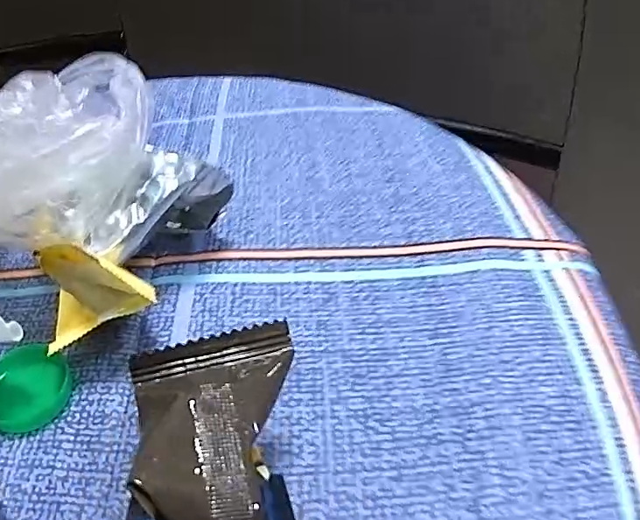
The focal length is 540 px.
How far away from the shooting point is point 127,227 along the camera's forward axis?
7.58 inches

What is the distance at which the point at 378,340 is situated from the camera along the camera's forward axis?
0.20 meters

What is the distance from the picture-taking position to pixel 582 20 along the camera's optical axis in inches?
23.19

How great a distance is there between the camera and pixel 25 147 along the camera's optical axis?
6.35 inches

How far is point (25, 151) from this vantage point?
16.1 cm

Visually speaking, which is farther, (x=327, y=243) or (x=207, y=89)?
(x=207, y=89)

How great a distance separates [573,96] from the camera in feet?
2.15

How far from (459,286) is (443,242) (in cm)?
3.1

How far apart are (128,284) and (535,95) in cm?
66.4

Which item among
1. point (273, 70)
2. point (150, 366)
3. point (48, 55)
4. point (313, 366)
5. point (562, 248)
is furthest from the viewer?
point (48, 55)

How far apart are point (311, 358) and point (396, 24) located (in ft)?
2.02

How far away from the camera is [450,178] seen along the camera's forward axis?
0.28 m

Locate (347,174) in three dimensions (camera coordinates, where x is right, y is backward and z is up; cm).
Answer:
(1.5, -29.0, 4.6)

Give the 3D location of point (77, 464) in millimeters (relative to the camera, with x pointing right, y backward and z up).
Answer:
(-77, -152, -65)

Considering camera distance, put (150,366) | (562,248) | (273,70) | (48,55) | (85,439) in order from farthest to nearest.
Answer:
(48,55) → (273,70) → (562,248) → (85,439) → (150,366)

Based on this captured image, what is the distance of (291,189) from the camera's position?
0.28 metres

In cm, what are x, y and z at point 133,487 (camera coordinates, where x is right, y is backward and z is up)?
(-4.1, -10.6, -5.0)

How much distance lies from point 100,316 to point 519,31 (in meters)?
0.65

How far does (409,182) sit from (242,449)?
0.651 ft

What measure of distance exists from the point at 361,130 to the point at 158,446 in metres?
0.26

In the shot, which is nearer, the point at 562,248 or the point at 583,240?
the point at 562,248

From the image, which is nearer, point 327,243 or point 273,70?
point 327,243

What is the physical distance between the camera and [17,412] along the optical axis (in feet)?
0.54
